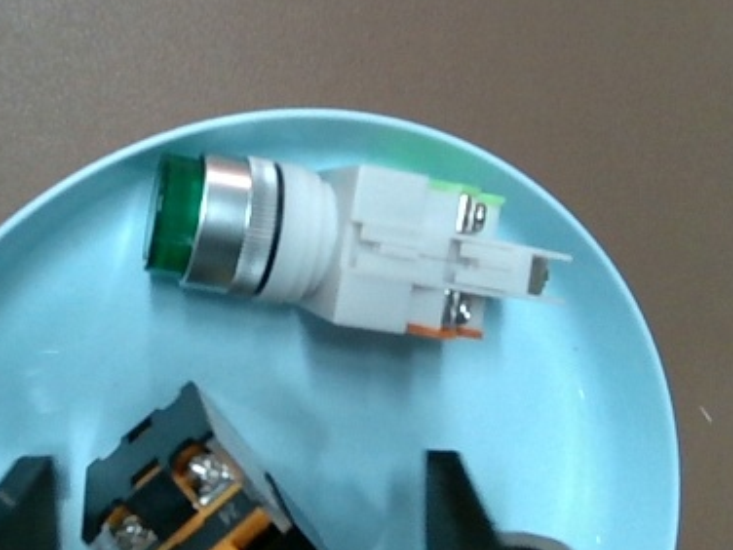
Query: How much jaw opening does the component located at (373,246) require? A rough figure will do.
Result: 30 mm
Query: Quick question, how long is the component located at (373,246)? A rough figure will do.
Result: 79 mm
Query: What's the depth of the blue plate in this frame? A rough figure will do.
Result: 160 mm
Query: Depth to the component located at (373,246), please. A rough figure will do.
Result: 142 mm
